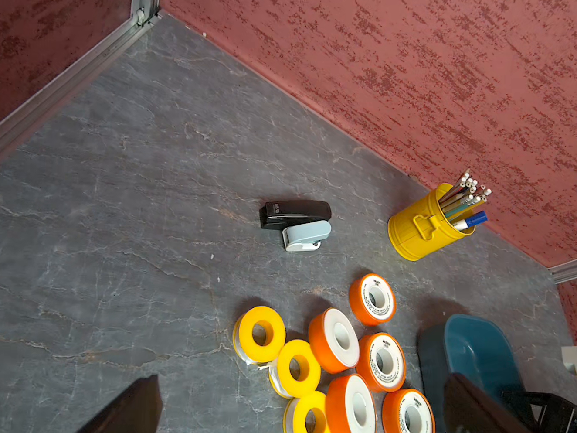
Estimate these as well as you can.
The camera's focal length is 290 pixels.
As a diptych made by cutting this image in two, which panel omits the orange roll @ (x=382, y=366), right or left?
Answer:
left
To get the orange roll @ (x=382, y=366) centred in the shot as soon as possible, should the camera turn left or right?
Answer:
right
